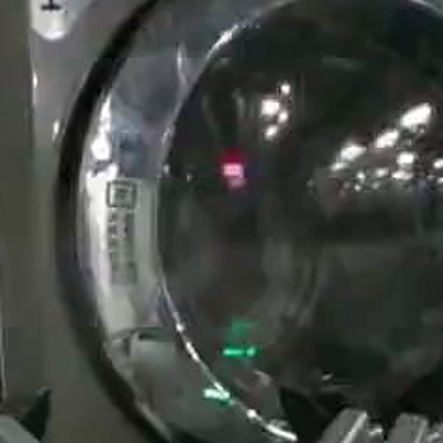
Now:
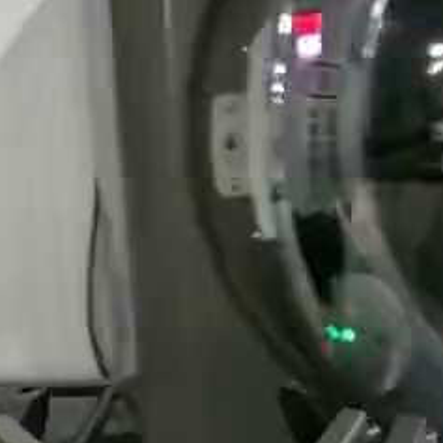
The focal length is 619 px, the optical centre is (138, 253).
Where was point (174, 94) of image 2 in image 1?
[42, 189]
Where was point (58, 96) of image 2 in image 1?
out of view
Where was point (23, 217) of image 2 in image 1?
out of view
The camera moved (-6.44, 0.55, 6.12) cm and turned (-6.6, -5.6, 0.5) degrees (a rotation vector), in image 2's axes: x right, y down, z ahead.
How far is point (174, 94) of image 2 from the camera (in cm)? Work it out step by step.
Same point in image 1: (42, 189)
Lens distortion: small
With the camera's turn undone = (42, 189) rotated by (6.6, 5.6, -0.5) degrees = (101, 117)
Parallax in x = 101 - 174 = -73 px
Pixels from centre = 101 - 138 = -37 px
Depth = (focal length * move right - pixels from centre * move ahead) / parallax = (619 * (-6.44) - (-37) * 6.12) / (-73) = (-3986.36 - (-226.44)) / (-73) = -3759.92 / (-73) = 51.5 cm
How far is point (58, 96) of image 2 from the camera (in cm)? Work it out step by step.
Same point in image 1: out of view, so can't triangulate
Depth by eye: about 128.4 cm
